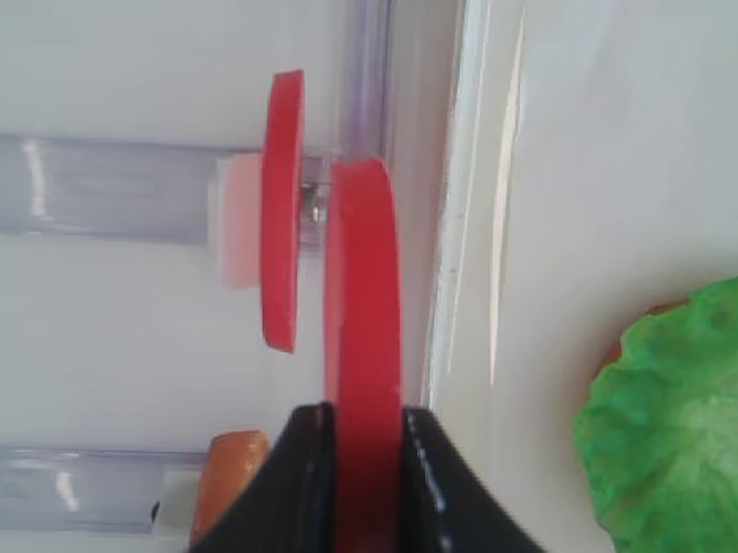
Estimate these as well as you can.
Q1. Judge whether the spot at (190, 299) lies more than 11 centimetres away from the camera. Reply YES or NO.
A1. YES.

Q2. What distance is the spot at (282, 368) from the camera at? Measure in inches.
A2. 11.3

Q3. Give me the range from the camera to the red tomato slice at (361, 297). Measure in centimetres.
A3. 10.3

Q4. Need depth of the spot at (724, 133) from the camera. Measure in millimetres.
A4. 269

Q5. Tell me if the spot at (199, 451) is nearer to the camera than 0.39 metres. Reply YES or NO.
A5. YES.

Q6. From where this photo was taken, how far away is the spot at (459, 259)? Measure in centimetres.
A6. 27.9

